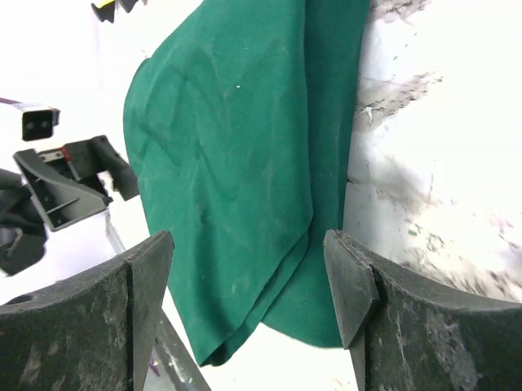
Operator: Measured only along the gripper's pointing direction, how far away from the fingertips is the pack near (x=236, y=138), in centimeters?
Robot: The remaining forward travel before the fingers are even with the pack near (x=236, y=138) is 5.8 cm.
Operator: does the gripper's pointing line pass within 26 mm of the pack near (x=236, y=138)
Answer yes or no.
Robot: Yes
